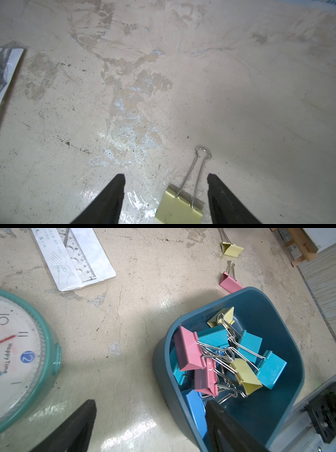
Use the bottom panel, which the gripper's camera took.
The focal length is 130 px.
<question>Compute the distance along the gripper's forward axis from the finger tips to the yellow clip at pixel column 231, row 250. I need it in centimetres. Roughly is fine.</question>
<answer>31 centimetres.</answer>
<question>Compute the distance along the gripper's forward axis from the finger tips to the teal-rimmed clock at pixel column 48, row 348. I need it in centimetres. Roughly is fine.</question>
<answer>4 centimetres.</answer>
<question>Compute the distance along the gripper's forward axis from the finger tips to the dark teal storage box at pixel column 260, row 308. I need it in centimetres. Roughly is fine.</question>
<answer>17 centimetres.</answer>
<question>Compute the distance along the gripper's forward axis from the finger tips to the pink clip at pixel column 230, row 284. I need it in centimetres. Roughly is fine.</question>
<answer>23 centimetres.</answer>
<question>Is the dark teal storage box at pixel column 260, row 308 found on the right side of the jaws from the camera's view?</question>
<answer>Yes.</answer>
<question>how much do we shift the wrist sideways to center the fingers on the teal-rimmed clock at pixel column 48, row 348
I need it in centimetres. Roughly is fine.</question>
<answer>Left: 10 centimetres.</answer>
